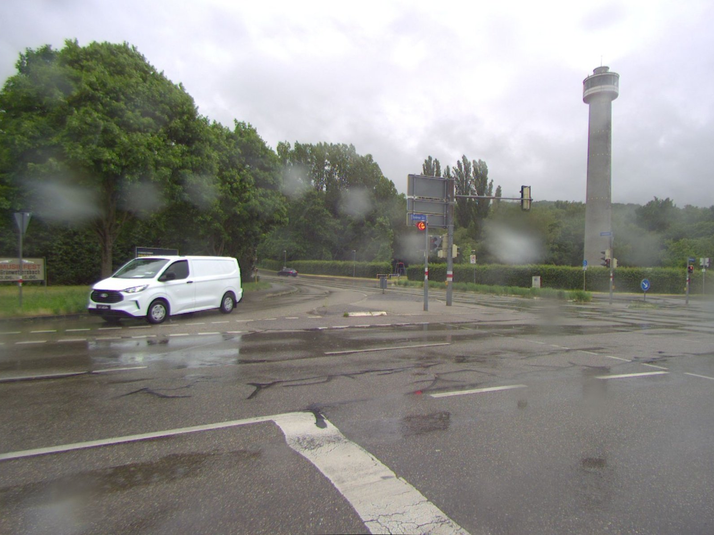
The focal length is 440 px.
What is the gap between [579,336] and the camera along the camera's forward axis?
10411mm

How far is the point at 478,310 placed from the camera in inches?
674

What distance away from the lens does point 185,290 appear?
13690 millimetres

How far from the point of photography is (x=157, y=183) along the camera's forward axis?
2033 centimetres

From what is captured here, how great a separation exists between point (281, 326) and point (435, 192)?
12526mm

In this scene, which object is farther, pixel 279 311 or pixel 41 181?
pixel 41 181

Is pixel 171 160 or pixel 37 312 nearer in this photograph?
pixel 37 312

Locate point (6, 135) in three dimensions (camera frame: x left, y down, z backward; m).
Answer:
(14.19, -5.14, -18.24)

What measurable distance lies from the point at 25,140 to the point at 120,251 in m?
23.3

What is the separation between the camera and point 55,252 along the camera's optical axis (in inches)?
1440

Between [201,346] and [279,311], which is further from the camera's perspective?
[279,311]

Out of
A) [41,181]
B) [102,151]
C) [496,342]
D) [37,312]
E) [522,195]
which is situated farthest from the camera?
[522,195]

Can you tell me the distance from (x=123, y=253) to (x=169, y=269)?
100ft

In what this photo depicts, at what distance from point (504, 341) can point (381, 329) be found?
308 centimetres

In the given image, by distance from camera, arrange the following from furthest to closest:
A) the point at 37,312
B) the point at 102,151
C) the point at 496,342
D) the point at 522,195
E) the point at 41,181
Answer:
the point at 522,195 → the point at 41,181 → the point at 102,151 → the point at 37,312 → the point at 496,342

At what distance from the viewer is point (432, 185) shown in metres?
21.5

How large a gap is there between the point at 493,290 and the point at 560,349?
1111 inches

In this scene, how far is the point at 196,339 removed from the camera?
14.1 m

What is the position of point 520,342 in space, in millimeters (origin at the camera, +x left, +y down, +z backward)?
(-3494, 1552, -9304)

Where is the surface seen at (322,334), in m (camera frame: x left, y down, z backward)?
(1.15, 2.21, -15.06)

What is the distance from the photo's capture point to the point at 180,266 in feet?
44.7

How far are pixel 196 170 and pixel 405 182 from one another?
1155 cm

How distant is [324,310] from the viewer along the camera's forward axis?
1501 cm
